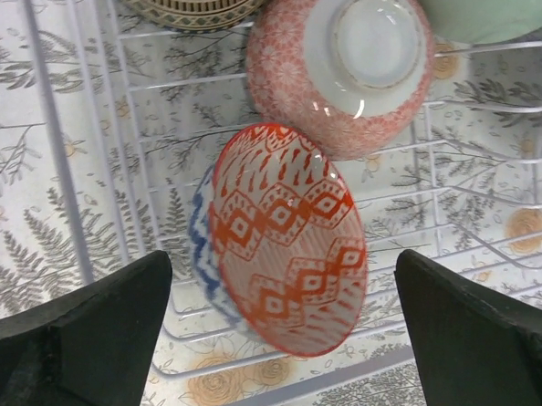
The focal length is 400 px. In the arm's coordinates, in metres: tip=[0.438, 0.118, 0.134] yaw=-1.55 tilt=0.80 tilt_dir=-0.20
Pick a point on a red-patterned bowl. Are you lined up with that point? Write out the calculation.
Red-patterned bowl: at (287, 234)
Going straight down, the gripper lands at: (269, 245)
Gap right in the image ~ 0.009 m
Gap up in the image ~ 0.005 m
Image right, in the arm's axes = (cos(yaw), sin(yaw)) = (cos(-1.55), sin(-1.55)) = (0.021, -1.000)
Image up, in the arm's axes = (-sin(yaw), cos(yaw)) = (1.000, 0.021)
Move = gap right * image right + gap up * image up = 0.009 * (0.021, -1.000) + 0.005 * (1.000, 0.021) = (0.005, -0.009) m
Goal = tip + move = (0.438, 0.118) + (0.005, -0.009) = (0.443, 0.109) m
Length of the move = sqrt(0.005**2 + (-0.009)**2) = 0.010 m
Lined up (within 0.02 m)? 0.010 < 0.02, so yes
